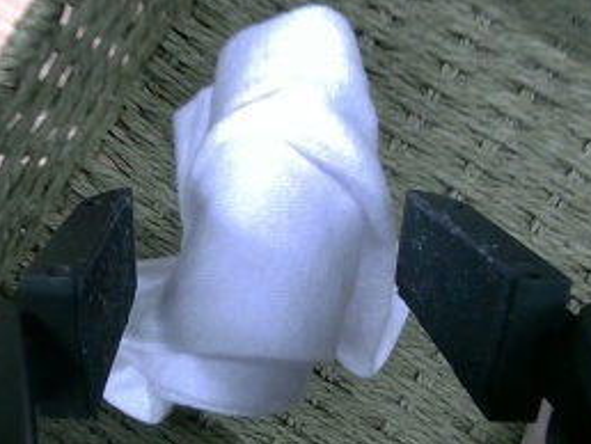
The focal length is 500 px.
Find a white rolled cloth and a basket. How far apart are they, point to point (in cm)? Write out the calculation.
White rolled cloth: pixel (289, 170), depth: about 10.2 cm
Basket: pixel (539, 67), depth: about 15.6 cm
Gap across the image: about 9.3 cm
Depth gap = 15.6 - 10.2 = 5.4 cm
Total distance = sqrt(gap across the image^2 + depth gap^2) = sqrt(9.3^2 + 5.4^2) = 10.8 cm
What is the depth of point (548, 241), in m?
0.159
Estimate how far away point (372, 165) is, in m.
0.087
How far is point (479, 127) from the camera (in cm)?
15.9
